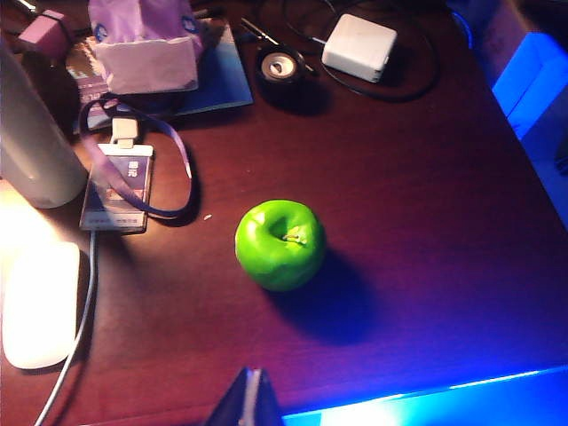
Operator: Tell me the distance from the viewpoint to the apple at (280, 244). (Unit: centimeters) Answer in a sentence.
Robot: The apple at (280, 244) lies at roughly 33.2 cm from the camera.
Operator: To pick up the apple at (280, 244), how wide is it across (centimeters)? Answer in a sentence.
Robot: The breadth of the apple at (280, 244) is about 7.7 cm.
